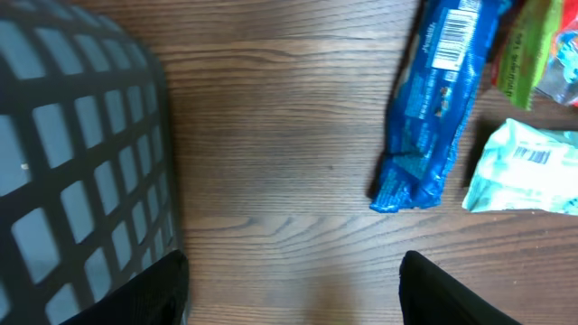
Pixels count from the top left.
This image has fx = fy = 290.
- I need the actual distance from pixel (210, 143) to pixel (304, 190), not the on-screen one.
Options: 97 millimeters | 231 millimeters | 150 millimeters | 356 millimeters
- 97 millimeters
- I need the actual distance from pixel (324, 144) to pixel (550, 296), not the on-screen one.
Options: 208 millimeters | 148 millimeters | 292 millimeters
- 292 millimeters
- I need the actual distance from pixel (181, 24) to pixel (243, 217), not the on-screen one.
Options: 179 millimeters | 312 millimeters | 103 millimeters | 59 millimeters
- 179 millimeters
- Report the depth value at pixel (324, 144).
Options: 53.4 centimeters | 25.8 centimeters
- 25.8 centimeters
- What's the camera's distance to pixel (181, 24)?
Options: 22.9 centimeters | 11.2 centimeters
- 22.9 centimeters
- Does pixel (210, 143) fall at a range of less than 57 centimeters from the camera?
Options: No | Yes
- Yes
